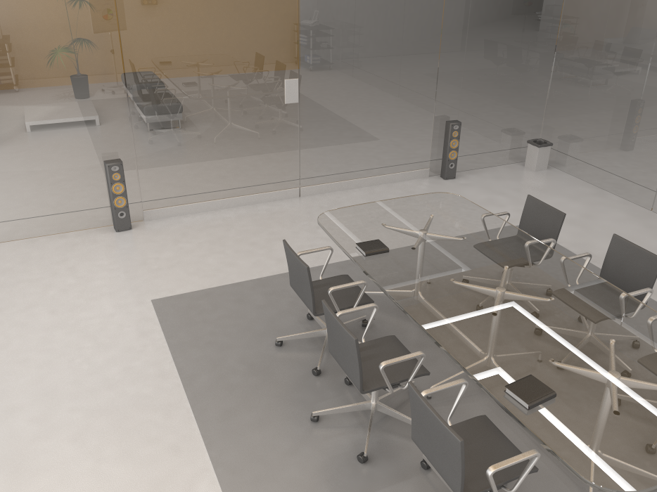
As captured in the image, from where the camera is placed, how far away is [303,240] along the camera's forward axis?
6.05 meters

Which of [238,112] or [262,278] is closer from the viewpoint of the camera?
[262,278]

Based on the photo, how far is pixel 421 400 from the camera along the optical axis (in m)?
2.84

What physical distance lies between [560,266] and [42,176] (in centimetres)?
459

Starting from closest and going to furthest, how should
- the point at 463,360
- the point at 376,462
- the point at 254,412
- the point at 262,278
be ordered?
the point at 463,360 → the point at 376,462 → the point at 254,412 → the point at 262,278

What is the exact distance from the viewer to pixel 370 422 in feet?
12.0

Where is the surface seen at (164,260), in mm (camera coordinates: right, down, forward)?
(-1482, 130, 5651)

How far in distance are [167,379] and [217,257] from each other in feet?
5.67

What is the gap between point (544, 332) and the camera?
3.44 m

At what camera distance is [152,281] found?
17.4 ft

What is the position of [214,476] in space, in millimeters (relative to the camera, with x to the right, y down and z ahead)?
(-626, 1266, 3436)

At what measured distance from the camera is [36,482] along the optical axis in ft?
11.1

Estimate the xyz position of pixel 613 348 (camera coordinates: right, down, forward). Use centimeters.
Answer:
(152, 55, 331)

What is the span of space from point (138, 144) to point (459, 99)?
3.73 meters

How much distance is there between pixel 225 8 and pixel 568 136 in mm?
4475

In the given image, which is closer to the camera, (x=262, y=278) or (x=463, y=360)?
(x=463, y=360)

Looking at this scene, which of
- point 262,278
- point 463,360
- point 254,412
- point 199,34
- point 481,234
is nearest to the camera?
point 463,360

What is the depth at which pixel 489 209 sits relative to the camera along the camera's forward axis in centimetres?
679

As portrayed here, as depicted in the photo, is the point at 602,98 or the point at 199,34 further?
the point at 602,98

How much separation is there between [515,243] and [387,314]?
3.70 ft

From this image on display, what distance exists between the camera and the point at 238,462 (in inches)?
139

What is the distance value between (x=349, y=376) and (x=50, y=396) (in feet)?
6.44

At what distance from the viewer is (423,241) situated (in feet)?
14.6
